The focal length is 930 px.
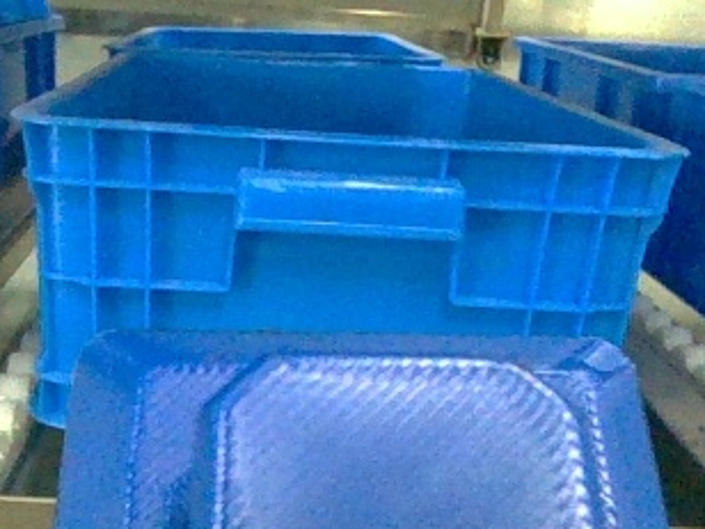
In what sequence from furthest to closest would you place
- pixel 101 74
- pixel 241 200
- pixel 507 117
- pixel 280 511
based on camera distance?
pixel 507 117
pixel 101 74
pixel 241 200
pixel 280 511

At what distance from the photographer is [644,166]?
1.474 ft

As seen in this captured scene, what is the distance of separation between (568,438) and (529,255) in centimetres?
39.4

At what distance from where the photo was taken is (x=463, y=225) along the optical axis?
431mm

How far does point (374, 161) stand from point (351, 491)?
0.371 metres

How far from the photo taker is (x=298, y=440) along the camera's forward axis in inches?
2.51

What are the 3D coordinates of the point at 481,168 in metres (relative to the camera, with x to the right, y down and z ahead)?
(0.058, -0.043, 0.437)

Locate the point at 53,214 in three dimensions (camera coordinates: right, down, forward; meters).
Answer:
(-0.142, -0.024, 0.434)

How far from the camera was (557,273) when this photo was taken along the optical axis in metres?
0.460

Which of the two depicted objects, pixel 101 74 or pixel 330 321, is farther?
pixel 101 74

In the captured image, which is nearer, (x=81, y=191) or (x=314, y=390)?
(x=314, y=390)

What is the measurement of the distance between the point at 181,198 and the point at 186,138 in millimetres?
28

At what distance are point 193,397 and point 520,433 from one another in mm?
24

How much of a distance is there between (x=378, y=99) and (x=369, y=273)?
17.02 inches

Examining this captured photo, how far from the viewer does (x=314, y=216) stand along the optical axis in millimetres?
422

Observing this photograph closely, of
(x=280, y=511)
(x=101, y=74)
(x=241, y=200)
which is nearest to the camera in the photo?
(x=280, y=511)

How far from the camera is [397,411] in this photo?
66 millimetres

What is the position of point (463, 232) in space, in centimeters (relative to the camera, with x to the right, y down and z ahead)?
(5.0, -1.4, 43.4)

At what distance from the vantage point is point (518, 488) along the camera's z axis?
65mm

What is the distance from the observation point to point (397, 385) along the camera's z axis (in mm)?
67

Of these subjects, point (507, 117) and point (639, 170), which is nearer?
point (639, 170)

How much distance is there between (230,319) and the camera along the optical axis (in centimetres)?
45.4

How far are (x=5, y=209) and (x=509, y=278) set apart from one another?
0.542 metres
